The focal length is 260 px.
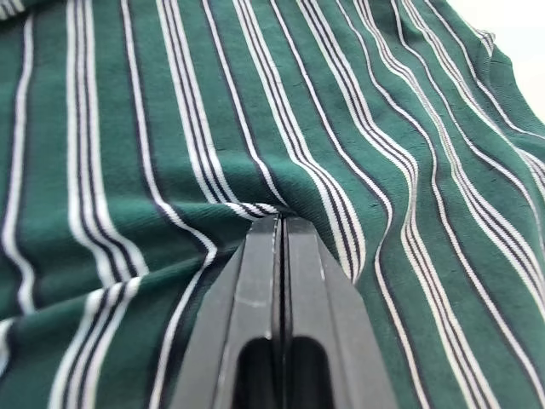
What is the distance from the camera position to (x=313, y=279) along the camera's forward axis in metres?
0.065

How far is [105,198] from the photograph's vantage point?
9.5 cm

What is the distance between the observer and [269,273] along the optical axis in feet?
0.216

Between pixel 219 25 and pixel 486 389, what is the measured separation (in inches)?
8.45

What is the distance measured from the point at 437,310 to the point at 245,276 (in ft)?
0.305

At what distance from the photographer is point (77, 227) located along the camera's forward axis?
9.1 centimetres

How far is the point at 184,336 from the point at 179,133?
0.265 ft

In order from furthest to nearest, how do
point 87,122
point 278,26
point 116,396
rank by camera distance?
point 278,26, point 87,122, point 116,396

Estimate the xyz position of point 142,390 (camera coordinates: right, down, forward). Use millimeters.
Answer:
(-39, 52, 77)

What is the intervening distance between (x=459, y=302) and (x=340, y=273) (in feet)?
0.273

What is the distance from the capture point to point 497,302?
0.113 meters

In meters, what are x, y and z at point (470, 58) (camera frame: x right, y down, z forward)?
(0.143, -0.114, 0.187)

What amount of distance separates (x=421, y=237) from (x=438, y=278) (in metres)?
0.019

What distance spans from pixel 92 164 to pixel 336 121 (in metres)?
0.113

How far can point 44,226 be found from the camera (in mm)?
91

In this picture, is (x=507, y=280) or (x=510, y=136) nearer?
(x=507, y=280)

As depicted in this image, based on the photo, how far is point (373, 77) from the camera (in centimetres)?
15.6

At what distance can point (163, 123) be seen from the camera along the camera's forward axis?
11.4cm

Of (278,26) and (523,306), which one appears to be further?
(278,26)

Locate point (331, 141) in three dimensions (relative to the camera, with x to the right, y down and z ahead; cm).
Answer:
(2.8, -3.6, 12.7)

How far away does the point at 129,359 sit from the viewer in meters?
0.079

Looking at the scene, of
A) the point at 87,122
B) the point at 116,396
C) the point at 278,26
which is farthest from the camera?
the point at 278,26

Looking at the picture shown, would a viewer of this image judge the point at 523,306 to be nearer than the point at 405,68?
Yes
